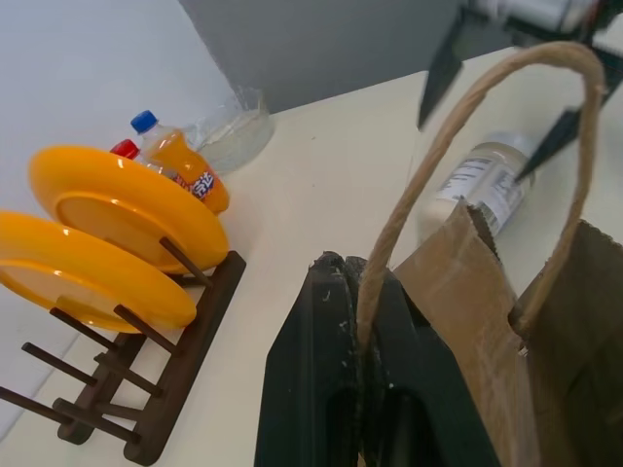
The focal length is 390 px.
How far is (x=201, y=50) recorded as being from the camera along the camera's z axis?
0.818 meters

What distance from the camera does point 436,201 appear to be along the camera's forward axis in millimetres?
280

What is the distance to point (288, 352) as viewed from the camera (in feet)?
0.209

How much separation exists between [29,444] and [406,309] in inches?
19.57

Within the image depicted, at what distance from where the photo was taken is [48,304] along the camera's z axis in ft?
1.166

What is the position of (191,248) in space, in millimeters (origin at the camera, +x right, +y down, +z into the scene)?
(-115, 12, 367)

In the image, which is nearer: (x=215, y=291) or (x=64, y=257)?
(x=64, y=257)

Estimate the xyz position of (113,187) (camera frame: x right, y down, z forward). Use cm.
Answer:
(-16.1, -4.0, 31.1)

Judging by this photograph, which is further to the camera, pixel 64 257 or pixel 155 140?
pixel 155 140

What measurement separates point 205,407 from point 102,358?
0.303ft

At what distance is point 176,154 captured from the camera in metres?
0.448

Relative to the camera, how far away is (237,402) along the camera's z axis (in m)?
0.312

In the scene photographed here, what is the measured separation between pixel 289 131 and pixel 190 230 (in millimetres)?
316

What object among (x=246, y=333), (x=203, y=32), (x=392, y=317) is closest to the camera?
(x=392, y=317)

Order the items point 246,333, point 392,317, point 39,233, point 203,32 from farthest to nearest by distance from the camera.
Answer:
point 203,32 → point 246,333 → point 39,233 → point 392,317

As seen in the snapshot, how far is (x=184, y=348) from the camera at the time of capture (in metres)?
0.351

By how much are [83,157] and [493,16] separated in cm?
30.9

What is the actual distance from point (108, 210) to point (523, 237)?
1.112ft

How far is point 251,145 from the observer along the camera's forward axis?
1.987 ft

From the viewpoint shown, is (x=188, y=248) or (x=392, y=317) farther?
(x=188, y=248)

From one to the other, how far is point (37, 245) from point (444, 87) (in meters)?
0.311

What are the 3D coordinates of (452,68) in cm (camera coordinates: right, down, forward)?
(10.0, -12.0, 27.3)

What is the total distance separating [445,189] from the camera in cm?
28.5
